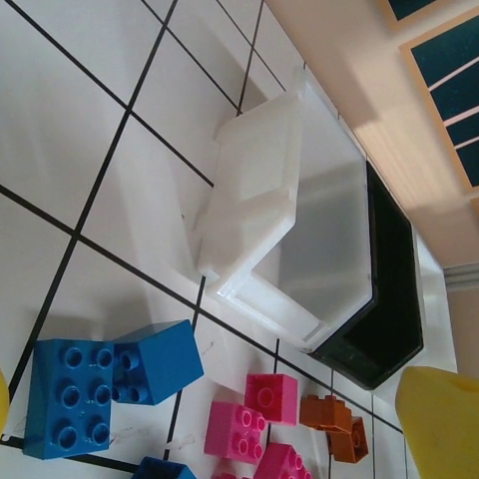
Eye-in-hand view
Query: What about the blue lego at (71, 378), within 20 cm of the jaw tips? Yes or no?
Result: yes
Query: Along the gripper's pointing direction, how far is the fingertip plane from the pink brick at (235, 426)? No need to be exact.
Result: 10 cm
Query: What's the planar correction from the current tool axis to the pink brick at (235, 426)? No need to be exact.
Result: 2 cm right and 14 cm down
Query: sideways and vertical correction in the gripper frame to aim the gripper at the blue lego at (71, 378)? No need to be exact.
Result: 6 cm left and 6 cm down
